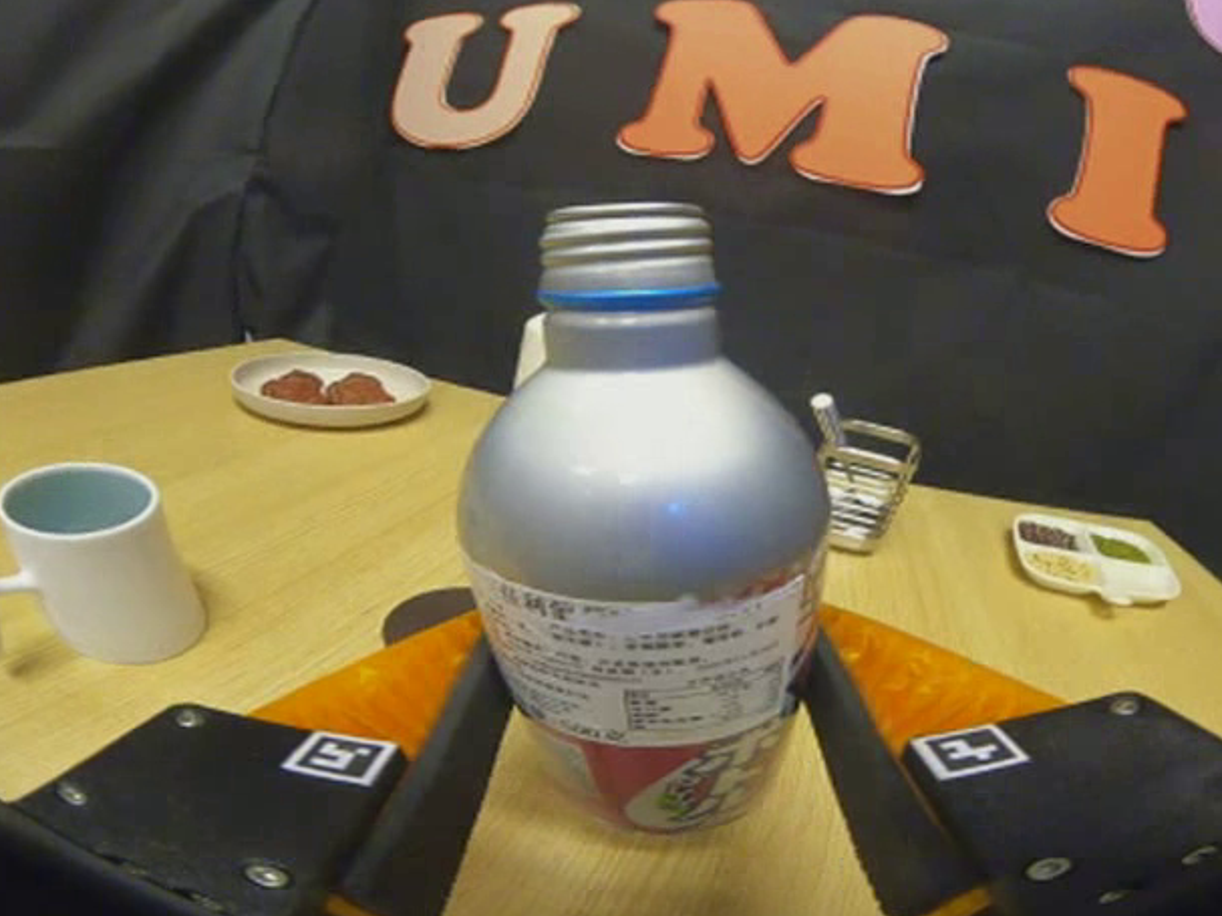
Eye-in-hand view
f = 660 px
Edge to edge, the bottle at (641, 496) spans 0.060 m.
Looking at the white mug at (103, 572) and the small white dish at (327, 415), what sits nearer the lens is the white mug.
